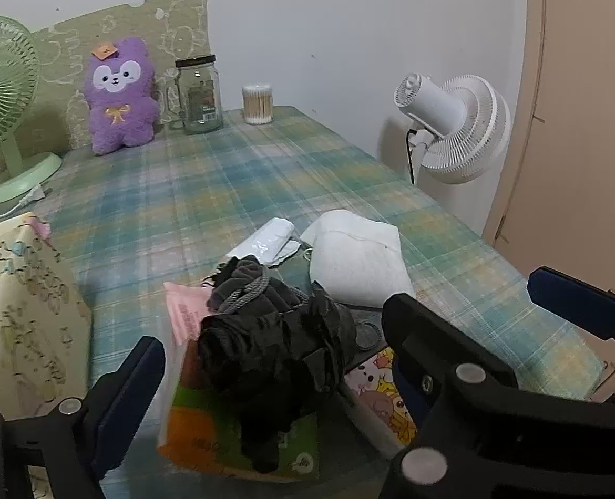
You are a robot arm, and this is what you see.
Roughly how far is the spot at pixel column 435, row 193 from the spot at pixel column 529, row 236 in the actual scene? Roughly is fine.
About 44 cm apart.
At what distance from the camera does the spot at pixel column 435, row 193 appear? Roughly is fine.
Somewhere near 108 cm.
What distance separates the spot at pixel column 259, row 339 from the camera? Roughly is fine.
I'd say 12 cm.
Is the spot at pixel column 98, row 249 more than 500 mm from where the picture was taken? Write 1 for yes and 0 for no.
0
